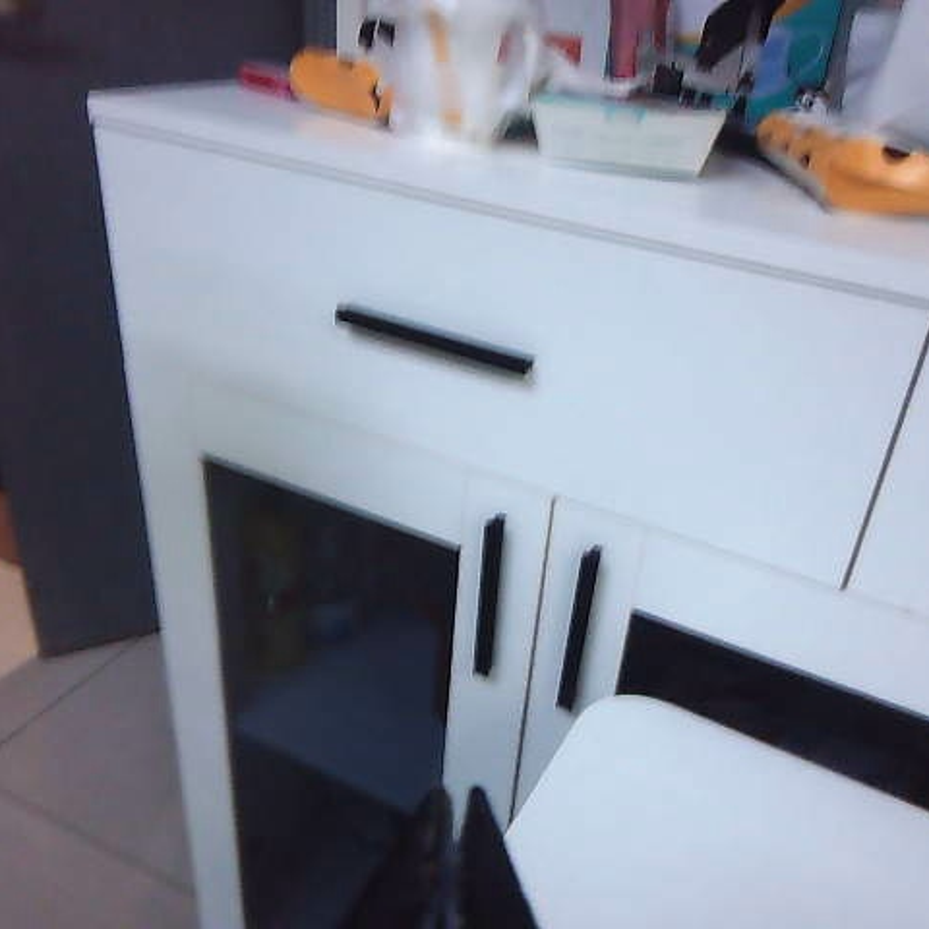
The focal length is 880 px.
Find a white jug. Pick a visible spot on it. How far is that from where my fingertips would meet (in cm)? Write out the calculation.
Where the fingertips would meet: at (451, 804), depth: about 9.6 cm
White jug: at (459, 66), depth: about 59.3 cm
Ahead = object depth - fingertip depth = 59.3 - 9.6 = 49.7 cm
Right of the fingertips: about -4.1 cm
Down from the fingertips: about -30.2 cm
Distance = sqrt(ahead^2 + right^2 + down^2) = sqrt(49.7^2 + (-4.1)^2 + (-30.2)^2) = 58.3 cm
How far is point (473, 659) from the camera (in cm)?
70.4
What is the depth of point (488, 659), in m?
0.698
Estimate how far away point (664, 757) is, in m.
0.565
